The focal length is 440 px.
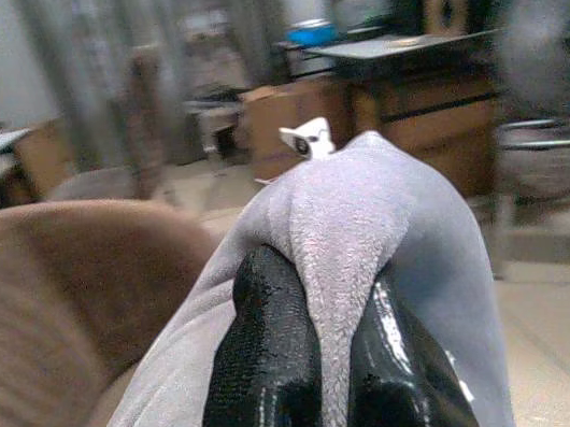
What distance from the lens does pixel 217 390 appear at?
0.061 metres

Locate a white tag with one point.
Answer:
(305,140)

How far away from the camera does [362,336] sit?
64mm

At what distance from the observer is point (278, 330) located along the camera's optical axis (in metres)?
0.063

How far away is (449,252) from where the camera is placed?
0.107 metres

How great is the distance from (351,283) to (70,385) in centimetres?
74.1

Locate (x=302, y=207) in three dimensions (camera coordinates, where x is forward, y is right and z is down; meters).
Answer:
(0.083, 0.003, -0.001)

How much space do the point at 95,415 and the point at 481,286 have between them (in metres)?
0.751

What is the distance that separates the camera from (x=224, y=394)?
0.060 metres

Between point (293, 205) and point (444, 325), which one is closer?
point (293, 205)

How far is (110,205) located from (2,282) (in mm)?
215

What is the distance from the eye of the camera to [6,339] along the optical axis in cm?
61.7

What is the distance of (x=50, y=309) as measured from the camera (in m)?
0.691

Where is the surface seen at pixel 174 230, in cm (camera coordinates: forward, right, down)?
(80.9, -20.3, 3.2)

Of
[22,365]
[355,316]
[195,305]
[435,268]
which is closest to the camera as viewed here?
[355,316]

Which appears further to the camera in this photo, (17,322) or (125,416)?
(17,322)

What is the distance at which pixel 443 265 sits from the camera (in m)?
0.105

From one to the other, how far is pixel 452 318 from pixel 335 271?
5.6 centimetres
